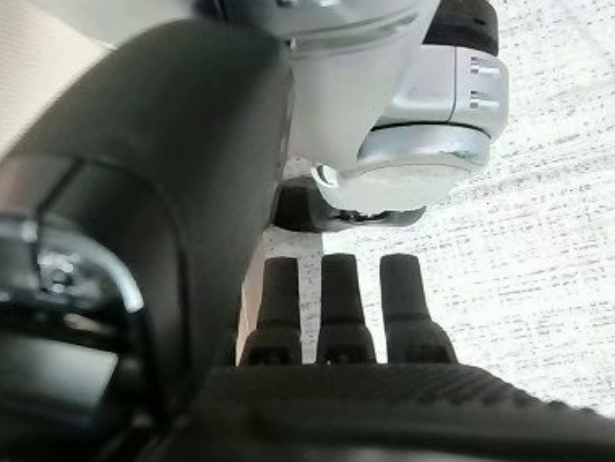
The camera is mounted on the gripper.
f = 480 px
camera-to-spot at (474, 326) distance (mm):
588
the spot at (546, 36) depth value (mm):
583
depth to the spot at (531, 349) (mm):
577
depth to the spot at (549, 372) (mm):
573
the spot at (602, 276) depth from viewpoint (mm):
567
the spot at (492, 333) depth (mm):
585
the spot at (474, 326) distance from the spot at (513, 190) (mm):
163
